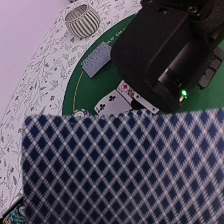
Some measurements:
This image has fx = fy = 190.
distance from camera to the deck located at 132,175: 0.05 metres.
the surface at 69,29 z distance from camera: 0.50 metres.
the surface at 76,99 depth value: 0.43 metres.
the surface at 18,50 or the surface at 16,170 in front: The surface at 16,170.
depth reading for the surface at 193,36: 0.11 metres.
